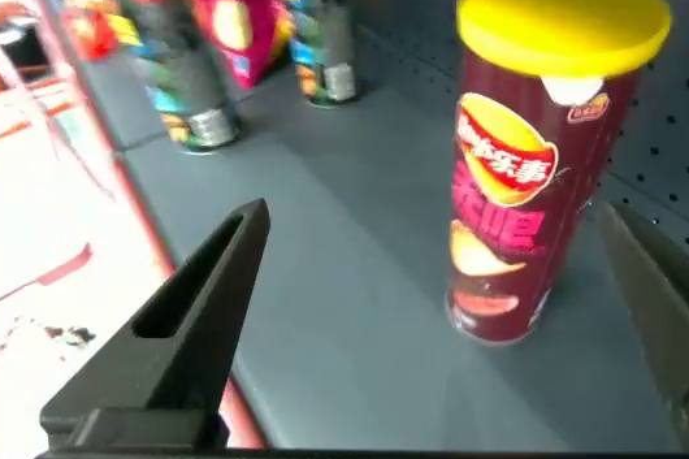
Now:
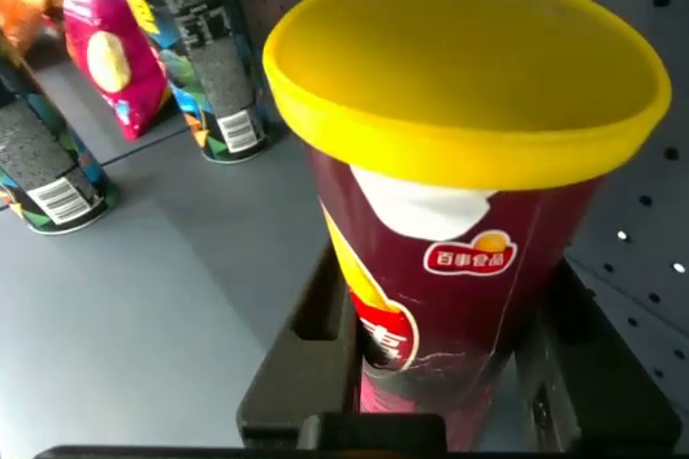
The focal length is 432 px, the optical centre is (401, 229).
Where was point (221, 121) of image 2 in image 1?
[327, 72]
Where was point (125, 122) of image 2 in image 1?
[242, 74]
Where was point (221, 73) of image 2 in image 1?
[336, 33]
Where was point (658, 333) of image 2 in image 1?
[674, 225]
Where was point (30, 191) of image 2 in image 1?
[197, 117]
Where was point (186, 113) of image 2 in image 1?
[301, 65]
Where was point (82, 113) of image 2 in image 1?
hidden
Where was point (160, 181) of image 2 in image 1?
[275, 121]
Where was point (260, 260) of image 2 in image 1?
[362, 179]
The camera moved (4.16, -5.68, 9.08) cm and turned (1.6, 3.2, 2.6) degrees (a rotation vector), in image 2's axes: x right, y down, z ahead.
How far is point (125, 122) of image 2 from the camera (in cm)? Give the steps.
In image 1: (242, 74)
Lens distortion: small
Without the rotation = (242, 74) rotated by (-1.6, -3.2, -2.6) degrees = (209, 92)
Shift in x = 209 − 125 = 84 px
Pixels from centre = 209 − 401 = -192 px
Depth = (focal length × move right − pixels from centre × move ahead) ÷ shift = (432 × 4.16 − (-192) × 9.08) ÷ 84 = (1797.12 − (-1743.36)) ÷ 84 = 3540.48 ÷ 84 = 42.1 cm
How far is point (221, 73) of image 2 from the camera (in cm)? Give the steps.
In image 1: (336, 33)
Lens distortion: small
Without the rotation = (336, 33) rotated by (-1.6, -3.2, -2.6) degrees = (303, 49)
Shift in x = 303 − 221 = 82 px
Pixels from centre = 303 − 401 = -98 px
Depth = (focal length × move right − pixels from centre × move ahead) ÷ shift = (432 × 4.16 − (-98) × 9.08) ÷ 82 = (1797.12 − (-889.84)) ÷ 82 = 2686.96 ÷ 82 = 32.8 cm
